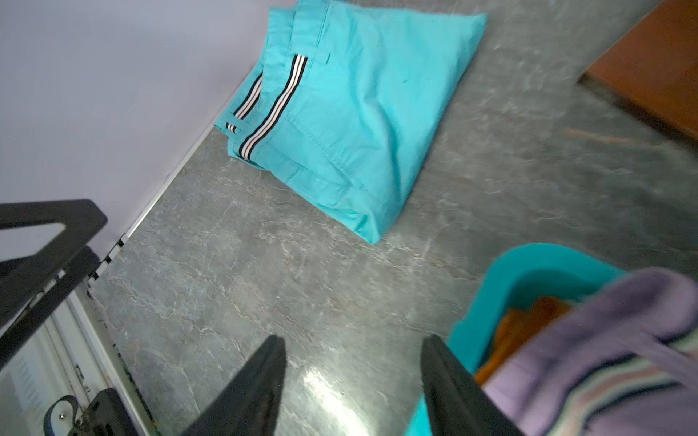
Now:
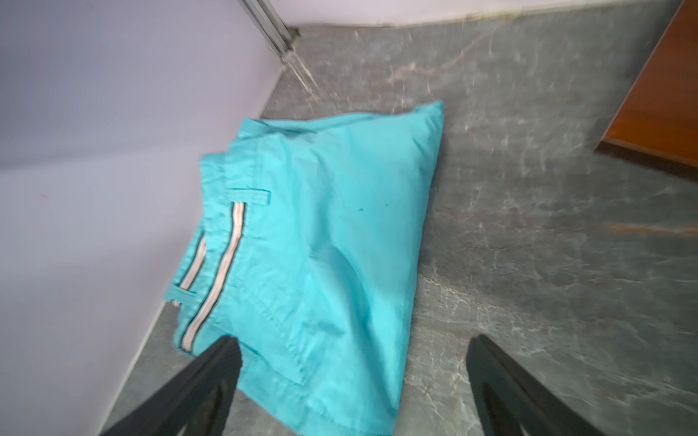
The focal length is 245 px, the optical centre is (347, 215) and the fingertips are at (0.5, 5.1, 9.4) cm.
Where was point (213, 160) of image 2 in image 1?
[282, 14]
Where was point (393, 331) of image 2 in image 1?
[412, 161]
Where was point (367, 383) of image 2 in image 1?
[391, 180]
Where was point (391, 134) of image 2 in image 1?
[444, 27]
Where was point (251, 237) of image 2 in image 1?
[307, 86]
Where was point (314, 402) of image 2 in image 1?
[355, 180]
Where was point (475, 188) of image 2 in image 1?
[490, 91]
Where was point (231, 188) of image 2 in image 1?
[296, 42]
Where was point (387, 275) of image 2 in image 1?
[417, 125]
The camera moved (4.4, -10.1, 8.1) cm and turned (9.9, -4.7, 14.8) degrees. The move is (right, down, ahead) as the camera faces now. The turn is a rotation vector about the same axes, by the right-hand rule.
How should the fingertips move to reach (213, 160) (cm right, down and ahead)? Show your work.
Match in image 1: (282, 14)
Lens distortion: small, but non-square pixels can throw off triangulation
Depth by eye ≈ 28.2 cm
Right of the camera ≈ -15.4 cm
Down from the camera ≈ -5.9 cm
From the fingertips = (right, down, depth) − fingertips = (-15.4, -5.9, 28.2) − (0.5, 5.1, 9.4) = (-15.9, -11.0, 18.8) cm
Would closing now pinch that exact spot? no
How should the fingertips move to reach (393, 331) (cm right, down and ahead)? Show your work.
Match in image 1: (412, 161)
Lens distortion: small, but non-square pixels can throw off triangulation
Depth by eye ≈ 15.5 cm
Right of the camera ≈ 2.9 cm
Down from the camera ≈ 6.9 cm
From the fingertips = (right, down, depth) − fingertips = (2.9, 6.9, 15.5) − (0.5, 5.1, 9.4) = (2.4, 1.8, 6.1) cm
Would closing now pinch that exact spot? no
